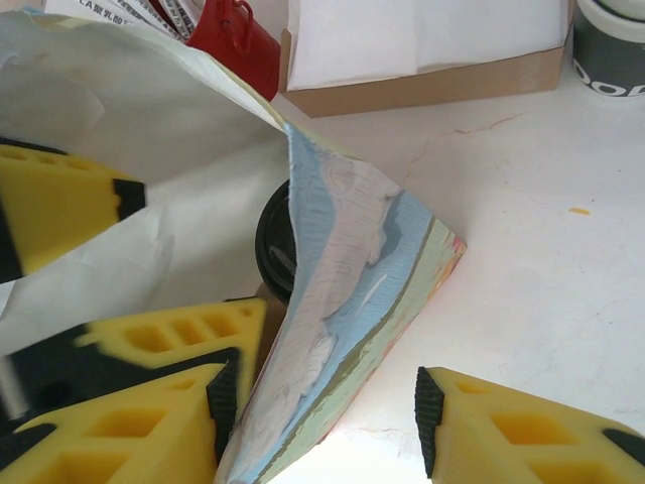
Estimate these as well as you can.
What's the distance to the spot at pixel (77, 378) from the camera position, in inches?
Somewhere near 3.2 inches.
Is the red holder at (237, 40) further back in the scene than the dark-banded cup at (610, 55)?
Yes
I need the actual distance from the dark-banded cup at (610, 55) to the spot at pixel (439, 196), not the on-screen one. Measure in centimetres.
roughly 13.6 centimetres
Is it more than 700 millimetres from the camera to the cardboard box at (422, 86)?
No
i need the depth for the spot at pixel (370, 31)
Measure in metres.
Around 0.309 metres.
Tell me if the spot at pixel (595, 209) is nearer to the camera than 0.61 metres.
Yes
